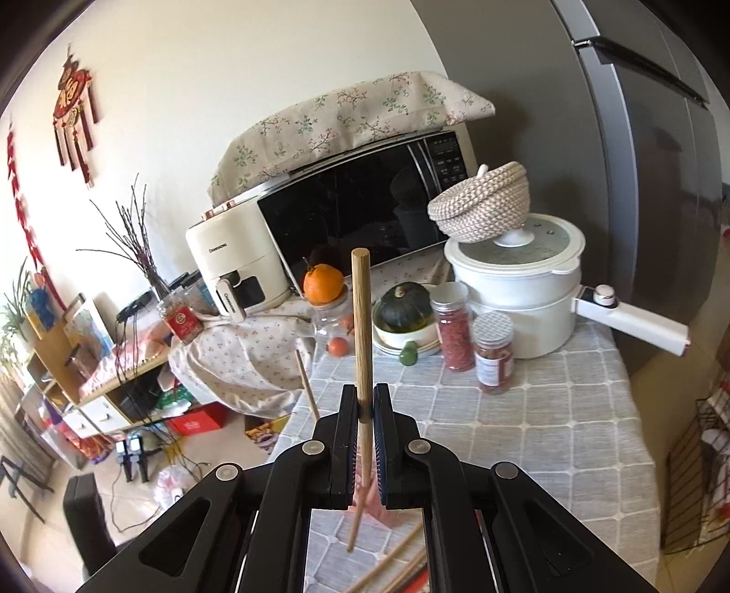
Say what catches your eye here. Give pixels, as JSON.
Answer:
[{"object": "wooden chopstick", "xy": [362, 329]}]

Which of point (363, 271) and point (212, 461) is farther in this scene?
point (212, 461)

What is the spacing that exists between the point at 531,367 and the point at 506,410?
91 mm

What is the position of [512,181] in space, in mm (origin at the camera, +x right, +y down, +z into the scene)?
(200, -193, 316)

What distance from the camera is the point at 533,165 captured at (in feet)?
1.648

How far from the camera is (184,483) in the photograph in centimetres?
74.9

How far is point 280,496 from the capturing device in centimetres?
5.5

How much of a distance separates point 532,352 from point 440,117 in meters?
0.466

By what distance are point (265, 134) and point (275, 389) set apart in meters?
0.643

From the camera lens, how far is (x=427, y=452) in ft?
0.242

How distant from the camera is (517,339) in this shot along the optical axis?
15.08 inches

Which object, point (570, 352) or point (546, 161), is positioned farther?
point (546, 161)

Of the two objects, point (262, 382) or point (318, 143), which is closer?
point (318, 143)

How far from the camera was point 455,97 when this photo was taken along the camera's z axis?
0.399 m

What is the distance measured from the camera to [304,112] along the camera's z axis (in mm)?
415

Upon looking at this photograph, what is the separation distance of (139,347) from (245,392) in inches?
19.42

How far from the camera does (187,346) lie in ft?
2.332

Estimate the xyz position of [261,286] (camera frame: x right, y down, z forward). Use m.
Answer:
(-0.268, -0.089, 0.677)
